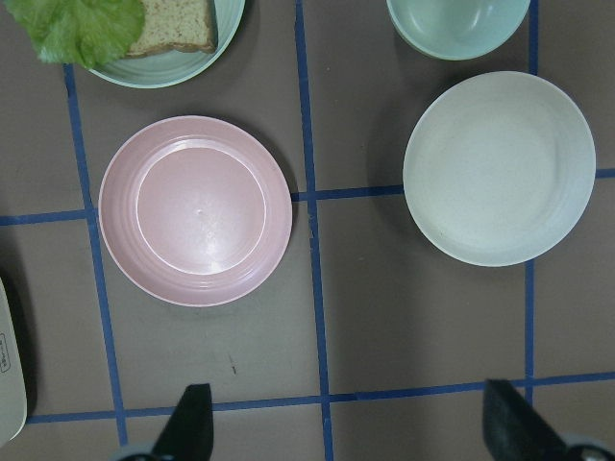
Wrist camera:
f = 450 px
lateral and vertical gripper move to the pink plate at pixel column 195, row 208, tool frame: 6 inches to the left / 2 inches up.
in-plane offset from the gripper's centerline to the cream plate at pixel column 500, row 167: 8 inches to the right / 4 inches up.
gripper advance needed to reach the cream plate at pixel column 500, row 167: 13 inches.
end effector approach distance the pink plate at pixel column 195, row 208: 13 inches.
